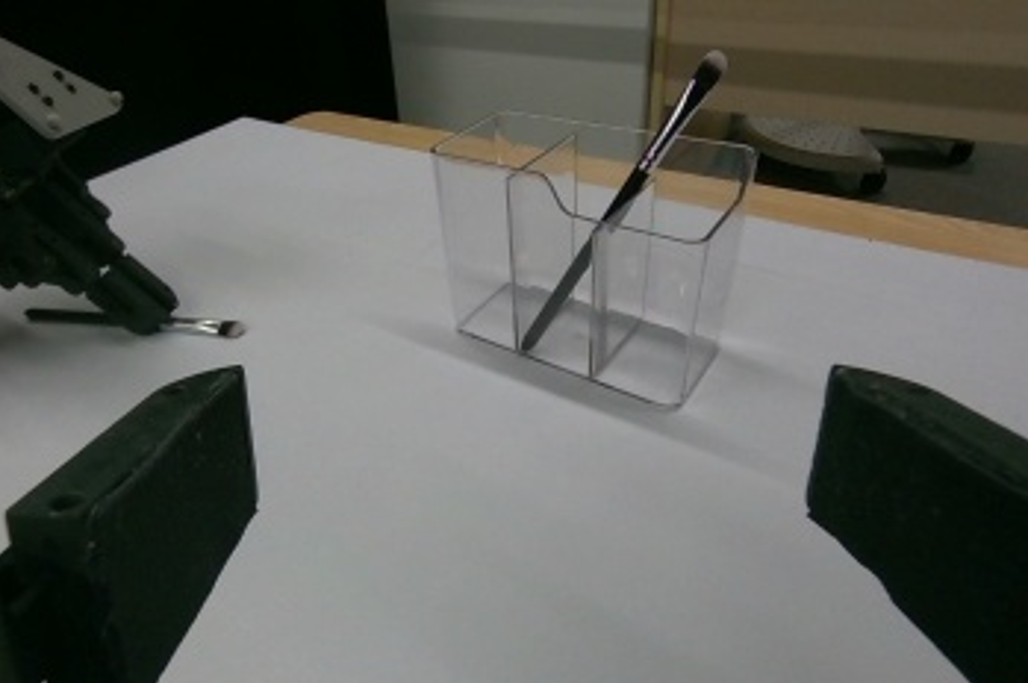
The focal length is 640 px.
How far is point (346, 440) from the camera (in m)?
0.289
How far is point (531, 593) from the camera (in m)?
0.222
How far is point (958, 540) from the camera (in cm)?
7.1
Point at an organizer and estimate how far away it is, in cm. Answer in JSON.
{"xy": [502, 242], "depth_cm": 29.0}
